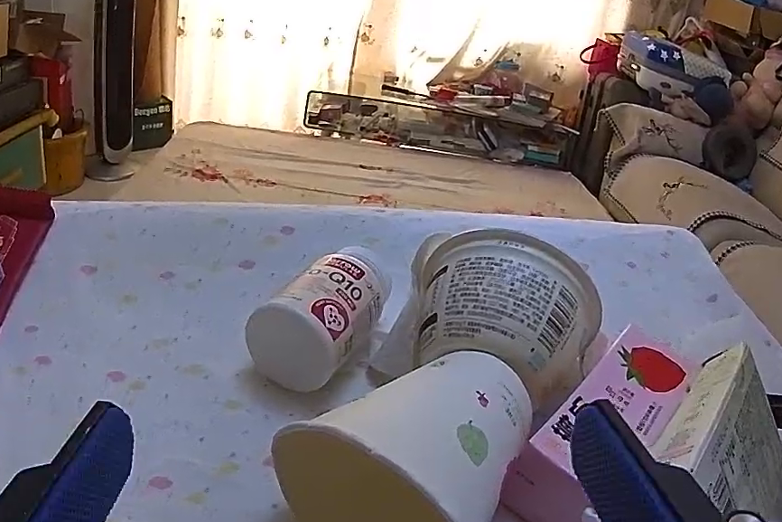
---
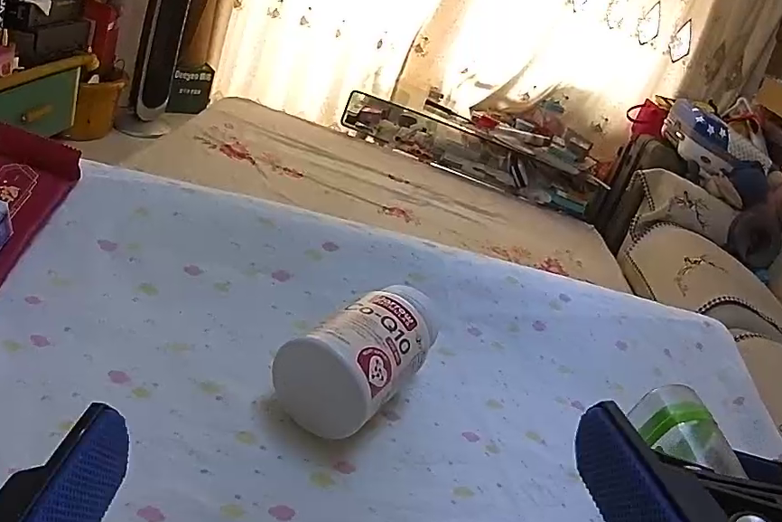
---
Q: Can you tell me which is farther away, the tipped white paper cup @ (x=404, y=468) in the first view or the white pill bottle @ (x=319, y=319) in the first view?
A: The white pill bottle is deeper.
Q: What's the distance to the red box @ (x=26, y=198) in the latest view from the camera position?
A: I'd say 28.0 cm.
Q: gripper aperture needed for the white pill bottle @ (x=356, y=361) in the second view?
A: Looks like 4.4 cm.
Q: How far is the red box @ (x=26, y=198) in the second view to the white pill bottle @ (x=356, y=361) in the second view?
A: It comes to 21.1 cm.
